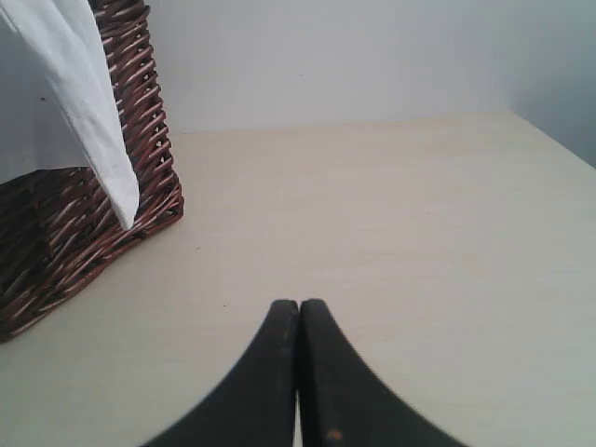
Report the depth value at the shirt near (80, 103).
Around 258 mm.
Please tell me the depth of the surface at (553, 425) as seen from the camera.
Around 290 mm.
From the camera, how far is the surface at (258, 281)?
Around 408 mm.
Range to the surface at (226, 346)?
Around 348 mm.
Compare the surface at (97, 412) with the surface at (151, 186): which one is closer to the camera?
The surface at (97, 412).
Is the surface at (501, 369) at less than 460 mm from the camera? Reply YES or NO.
YES.
